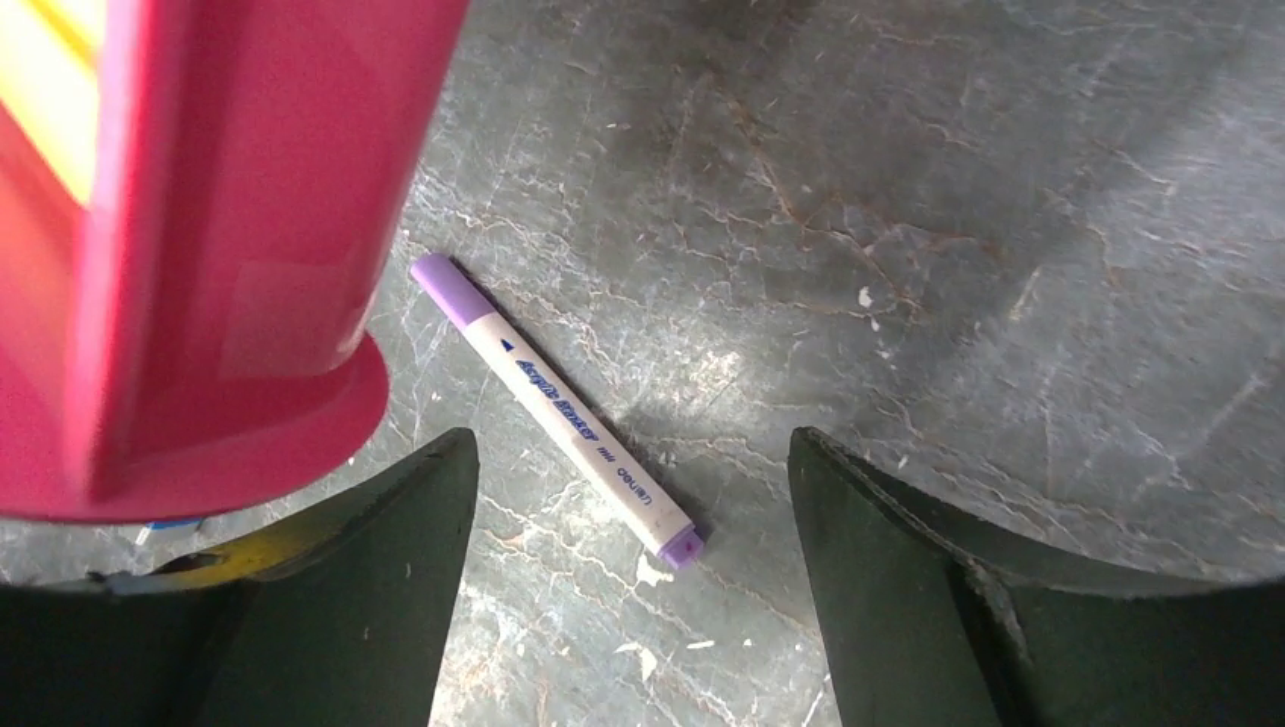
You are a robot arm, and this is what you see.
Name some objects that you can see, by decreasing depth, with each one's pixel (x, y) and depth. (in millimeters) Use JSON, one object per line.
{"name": "purple and white marker", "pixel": [658, 521], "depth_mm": 167}
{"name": "red plastic container", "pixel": [190, 340], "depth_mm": 52}

